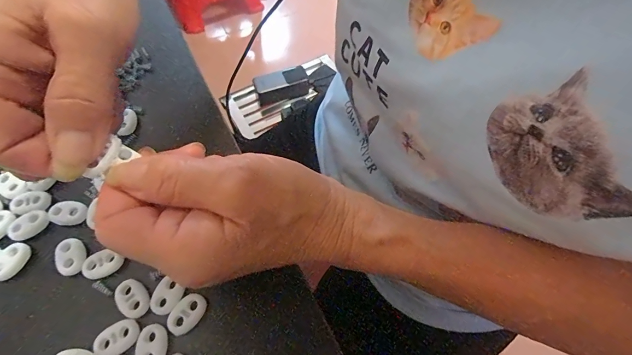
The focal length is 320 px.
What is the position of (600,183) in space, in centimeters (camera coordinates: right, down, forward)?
(10.5, 0.2, 12.0)

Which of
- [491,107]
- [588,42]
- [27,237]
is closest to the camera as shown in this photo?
[588,42]

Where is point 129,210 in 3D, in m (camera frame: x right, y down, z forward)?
(-0.082, 0.014, 0.142)

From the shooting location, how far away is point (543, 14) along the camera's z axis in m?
0.13

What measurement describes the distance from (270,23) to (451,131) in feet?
5.24

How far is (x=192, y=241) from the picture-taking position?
5.17 inches

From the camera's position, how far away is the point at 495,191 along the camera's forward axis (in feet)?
0.54

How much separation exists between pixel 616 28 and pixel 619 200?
0.197ft

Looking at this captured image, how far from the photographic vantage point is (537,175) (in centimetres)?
13.8

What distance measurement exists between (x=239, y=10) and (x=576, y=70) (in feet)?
4.92

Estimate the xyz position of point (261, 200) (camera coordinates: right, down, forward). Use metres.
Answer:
(-0.023, 0.010, 0.137)

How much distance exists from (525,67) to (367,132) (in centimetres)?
13.3

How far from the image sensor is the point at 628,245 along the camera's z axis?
0.13 metres

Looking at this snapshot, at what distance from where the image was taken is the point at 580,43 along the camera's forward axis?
11.9 centimetres

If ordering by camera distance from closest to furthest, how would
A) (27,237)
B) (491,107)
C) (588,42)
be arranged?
(588,42), (491,107), (27,237)

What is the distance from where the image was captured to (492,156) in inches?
6.04

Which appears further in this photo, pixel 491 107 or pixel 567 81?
pixel 491 107

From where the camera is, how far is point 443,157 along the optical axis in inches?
7.37

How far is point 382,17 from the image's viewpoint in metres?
0.19

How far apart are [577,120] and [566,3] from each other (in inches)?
1.75

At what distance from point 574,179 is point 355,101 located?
0.546 feet

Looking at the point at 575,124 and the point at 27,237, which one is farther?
the point at 27,237

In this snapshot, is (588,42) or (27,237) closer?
(588,42)
